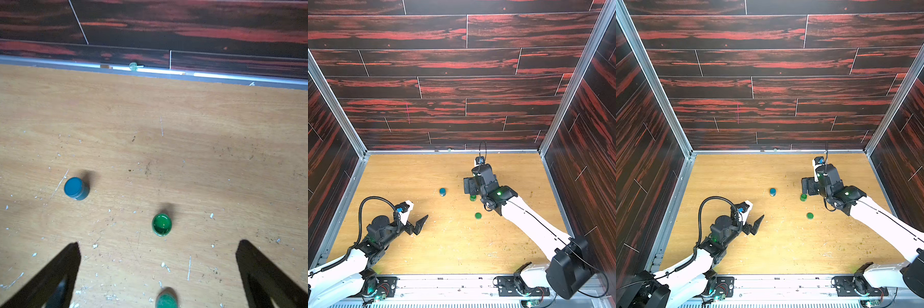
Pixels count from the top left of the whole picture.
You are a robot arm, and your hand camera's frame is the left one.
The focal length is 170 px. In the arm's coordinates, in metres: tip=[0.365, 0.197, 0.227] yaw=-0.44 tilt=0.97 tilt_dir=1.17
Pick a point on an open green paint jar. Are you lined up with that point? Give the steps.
Open green paint jar: pixel (162, 224)
Going straight down, the gripper lands at: (160, 253)
Offset right in the picture ≈ 0.003 m
Offset up in the picture ≈ 0.039 m
Picture right, in the arm's axes = (cos(yaw), sin(yaw)) = (cos(-0.44), sin(-0.44)) = (0.905, -0.426)
Picture up, in the arm's axes = (-sin(yaw), cos(yaw)) = (0.426, 0.905)
Move = offset right · picture right + offset up · picture up = 0.003 · (0.905, -0.426) + 0.039 · (0.426, 0.905) = (0.019, 0.034) m
New position = tip + move = (0.365, 0.197) + (0.019, 0.034) = (0.384, 0.231) m
Distance to move = √(0.019² + 0.034²) = 0.039 m
Lined up (within 0.02 m)? 0.039 ≥ 0.02, so no
